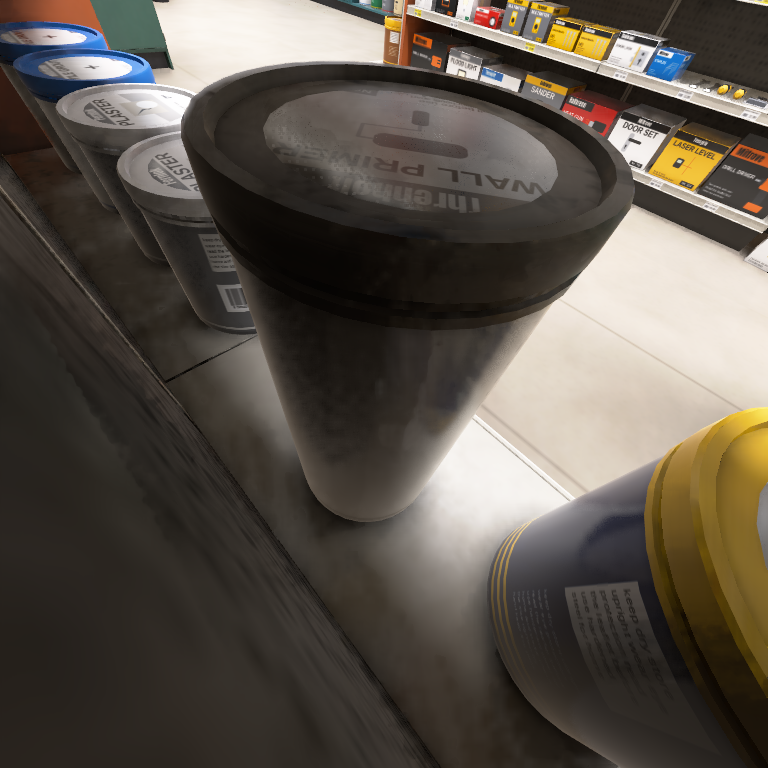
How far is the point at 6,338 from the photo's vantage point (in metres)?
0.085

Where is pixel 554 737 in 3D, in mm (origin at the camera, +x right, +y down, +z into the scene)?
(215, 446, 404)

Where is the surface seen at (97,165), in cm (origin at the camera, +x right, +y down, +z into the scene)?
(-57.8, -44.1, 64.6)

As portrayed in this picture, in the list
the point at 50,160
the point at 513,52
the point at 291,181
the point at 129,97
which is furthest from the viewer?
the point at 513,52

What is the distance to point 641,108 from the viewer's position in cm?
158.8

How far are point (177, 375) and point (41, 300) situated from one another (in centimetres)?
55.8

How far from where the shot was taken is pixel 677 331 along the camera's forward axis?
1.151m

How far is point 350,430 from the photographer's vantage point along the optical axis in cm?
25.0

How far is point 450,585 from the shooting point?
487 millimetres

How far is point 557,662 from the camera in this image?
315mm

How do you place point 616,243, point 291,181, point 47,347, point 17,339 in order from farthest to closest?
point 616,243 > point 291,181 > point 47,347 > point 17,339

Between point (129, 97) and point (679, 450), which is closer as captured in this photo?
point (679, 450)

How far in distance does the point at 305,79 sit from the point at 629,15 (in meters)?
2.532

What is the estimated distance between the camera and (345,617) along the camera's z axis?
45.2 cm

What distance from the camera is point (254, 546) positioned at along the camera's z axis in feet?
0.829

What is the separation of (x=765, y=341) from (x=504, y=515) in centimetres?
138.8

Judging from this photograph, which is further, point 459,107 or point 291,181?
point 459,107

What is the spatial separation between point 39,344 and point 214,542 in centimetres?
9.9

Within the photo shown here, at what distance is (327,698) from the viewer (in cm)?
13.8

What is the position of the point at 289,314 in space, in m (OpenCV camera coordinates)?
(-0.050, -0.037, 0.169)

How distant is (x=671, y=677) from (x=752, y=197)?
2.111m

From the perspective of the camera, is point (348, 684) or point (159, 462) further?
point (348, 684)

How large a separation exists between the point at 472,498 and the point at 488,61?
2.502 metres
